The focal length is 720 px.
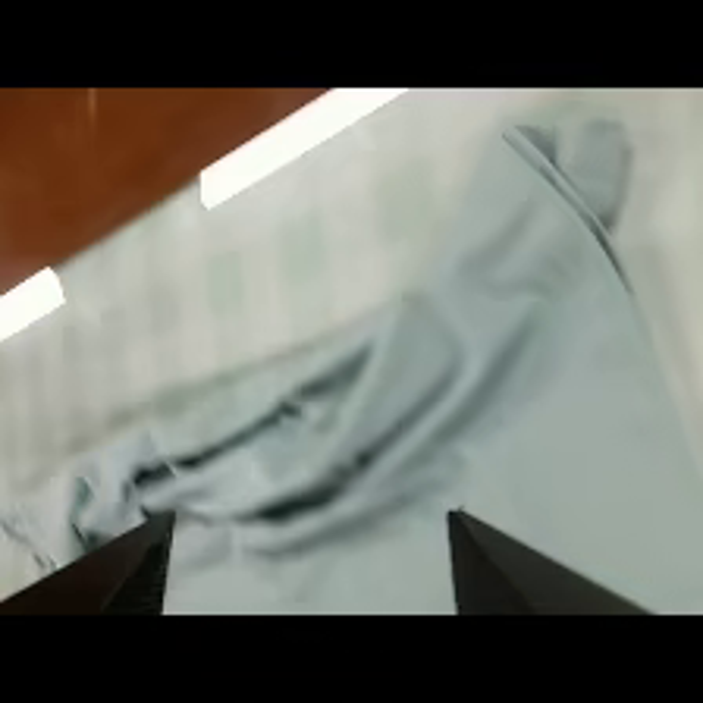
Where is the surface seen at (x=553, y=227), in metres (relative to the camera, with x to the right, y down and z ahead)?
(0.107, -0.070, 0.310)

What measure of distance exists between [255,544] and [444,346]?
196 millimetres

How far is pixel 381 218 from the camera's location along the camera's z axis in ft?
1.22

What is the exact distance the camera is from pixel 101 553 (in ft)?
0.53

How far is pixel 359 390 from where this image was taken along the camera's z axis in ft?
1.29

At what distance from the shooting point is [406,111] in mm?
364

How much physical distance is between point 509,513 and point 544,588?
0.20m

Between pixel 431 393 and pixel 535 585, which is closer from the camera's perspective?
pixel 535 585

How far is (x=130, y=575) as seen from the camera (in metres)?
0.16

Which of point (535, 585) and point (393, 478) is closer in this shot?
point (535, 585)

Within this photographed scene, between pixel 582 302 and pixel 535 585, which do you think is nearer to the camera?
pixel 535 585

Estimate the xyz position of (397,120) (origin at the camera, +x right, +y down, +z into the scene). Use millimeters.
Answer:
(47, -138, 368)

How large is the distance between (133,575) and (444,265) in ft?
0.78

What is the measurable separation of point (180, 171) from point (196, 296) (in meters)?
0.09

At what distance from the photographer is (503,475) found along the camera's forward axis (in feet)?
1.11

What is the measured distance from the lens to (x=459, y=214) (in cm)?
33.7

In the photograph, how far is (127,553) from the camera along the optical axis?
16.1 centimetres

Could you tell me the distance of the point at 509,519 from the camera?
33.8 cm

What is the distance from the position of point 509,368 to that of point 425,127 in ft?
0.42

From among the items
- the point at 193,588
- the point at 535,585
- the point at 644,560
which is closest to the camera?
the point at 535,585

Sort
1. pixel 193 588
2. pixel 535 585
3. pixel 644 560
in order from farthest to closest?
pixel 193 588 > pixel 644 560 > pixel 535 585

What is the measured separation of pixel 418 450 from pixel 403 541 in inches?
2.06

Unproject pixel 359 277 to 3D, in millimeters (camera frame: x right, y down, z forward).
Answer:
(29, -61, 386)
